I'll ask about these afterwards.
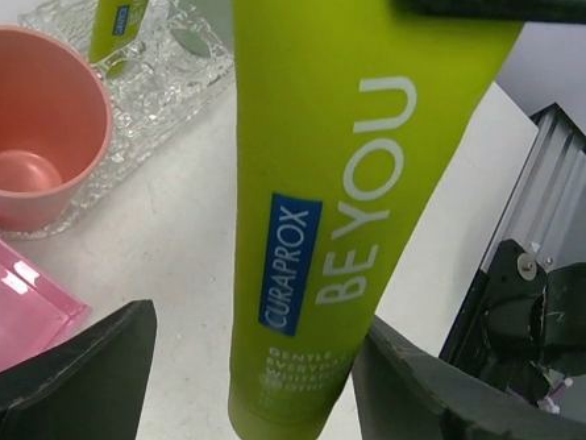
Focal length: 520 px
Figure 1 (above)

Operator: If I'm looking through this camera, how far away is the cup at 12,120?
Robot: 32.1 cm
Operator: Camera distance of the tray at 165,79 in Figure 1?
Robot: 42.7 cm
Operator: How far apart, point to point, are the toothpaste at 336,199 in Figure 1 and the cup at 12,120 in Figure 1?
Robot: 30.9 cm
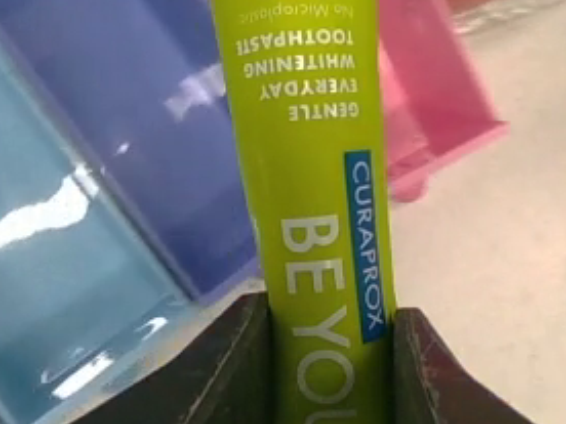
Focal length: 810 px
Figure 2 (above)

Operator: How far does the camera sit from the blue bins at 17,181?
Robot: 35.4 cm
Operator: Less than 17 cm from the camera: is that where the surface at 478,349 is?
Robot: Nope
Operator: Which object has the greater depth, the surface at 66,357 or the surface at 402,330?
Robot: The surface at 66,357
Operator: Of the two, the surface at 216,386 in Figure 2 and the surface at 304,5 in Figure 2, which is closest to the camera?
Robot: The surface at 216,386 in Figure 2
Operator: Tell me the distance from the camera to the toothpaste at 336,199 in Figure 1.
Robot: 8.0 cm
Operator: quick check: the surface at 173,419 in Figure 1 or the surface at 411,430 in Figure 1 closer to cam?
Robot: The surface at 411,430 in Figure 1
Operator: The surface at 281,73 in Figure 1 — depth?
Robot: 6.7 cm
